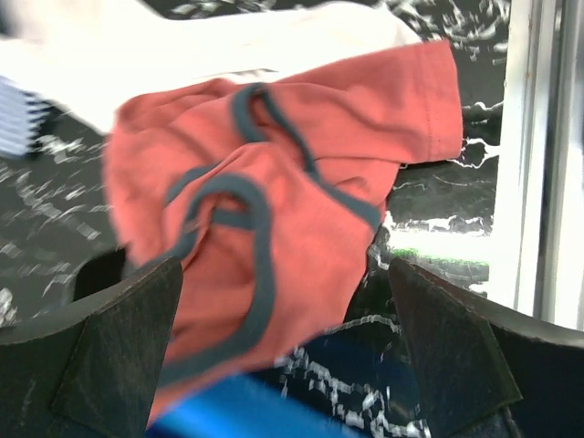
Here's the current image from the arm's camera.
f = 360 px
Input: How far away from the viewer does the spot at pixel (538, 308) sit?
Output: around 10.1 in
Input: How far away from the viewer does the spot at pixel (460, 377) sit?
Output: around 3.6 in
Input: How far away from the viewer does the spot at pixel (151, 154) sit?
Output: around 10.8 in
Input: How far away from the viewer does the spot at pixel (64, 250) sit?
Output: around 15.2 in
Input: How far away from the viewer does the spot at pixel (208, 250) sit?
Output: around 10.7 in
